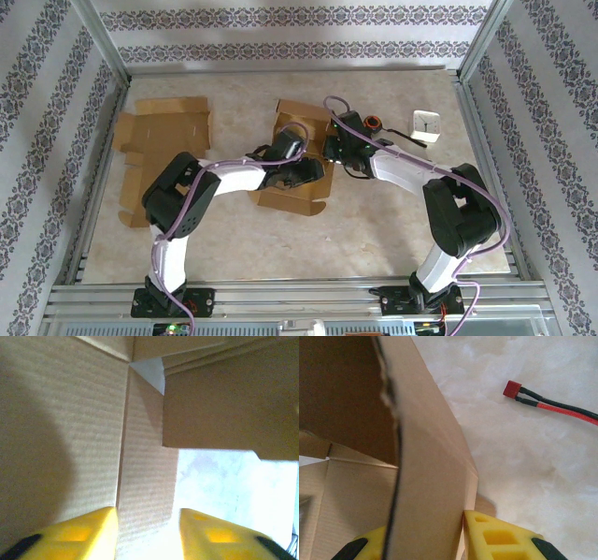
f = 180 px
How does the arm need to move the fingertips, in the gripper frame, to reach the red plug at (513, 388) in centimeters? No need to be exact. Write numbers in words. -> Five centimetres to the right, five centimetres up and nine centimetres forward.
